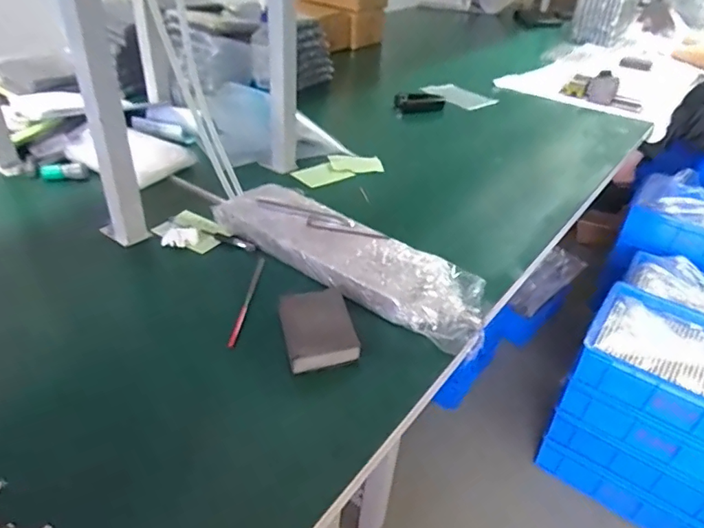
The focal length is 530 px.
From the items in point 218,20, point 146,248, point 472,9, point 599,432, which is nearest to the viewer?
point 146,248

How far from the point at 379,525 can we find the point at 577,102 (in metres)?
1.076

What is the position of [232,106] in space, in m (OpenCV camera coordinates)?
(-0.192, -0.251, 0.850)

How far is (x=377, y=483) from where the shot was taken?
1.017m

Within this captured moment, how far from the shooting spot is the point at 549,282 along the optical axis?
5.179 ft

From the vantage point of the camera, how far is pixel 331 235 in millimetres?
658

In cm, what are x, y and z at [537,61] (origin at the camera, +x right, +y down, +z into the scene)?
(55.4, -60.6, 157.7)

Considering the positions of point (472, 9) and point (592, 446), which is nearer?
point (592, 446)

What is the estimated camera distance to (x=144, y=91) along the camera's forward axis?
38.41 inches

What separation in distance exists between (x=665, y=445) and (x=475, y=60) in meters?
1.060

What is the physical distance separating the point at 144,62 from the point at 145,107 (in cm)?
12.5

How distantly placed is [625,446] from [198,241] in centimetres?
99.4

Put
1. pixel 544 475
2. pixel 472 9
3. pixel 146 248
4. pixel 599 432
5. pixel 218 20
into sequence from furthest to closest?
pixel 472 9 → pixel 544 475 → pixel 599 432 → pixel 218 20 → pixel 146 248

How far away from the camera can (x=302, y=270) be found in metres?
0.632

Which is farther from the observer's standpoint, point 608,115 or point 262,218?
point 608,115

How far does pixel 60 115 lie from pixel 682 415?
1196mm

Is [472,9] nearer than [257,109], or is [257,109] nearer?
[257,109]

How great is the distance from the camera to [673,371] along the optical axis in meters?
1.051

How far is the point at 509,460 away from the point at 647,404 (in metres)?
0.359

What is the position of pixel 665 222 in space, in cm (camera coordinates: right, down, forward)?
(89.7, -11.9, 150.0)

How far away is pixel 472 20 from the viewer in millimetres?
2119

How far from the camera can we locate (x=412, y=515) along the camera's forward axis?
3.673ft

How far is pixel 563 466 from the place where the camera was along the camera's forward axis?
1232 mm
